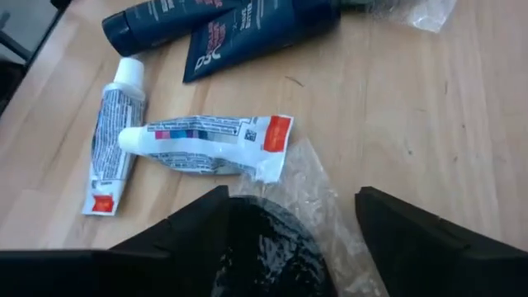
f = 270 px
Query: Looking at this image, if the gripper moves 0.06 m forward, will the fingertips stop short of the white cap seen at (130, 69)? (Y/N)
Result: Y
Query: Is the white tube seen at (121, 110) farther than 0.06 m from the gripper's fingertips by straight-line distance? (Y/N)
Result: Y
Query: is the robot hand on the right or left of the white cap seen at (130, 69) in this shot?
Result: right
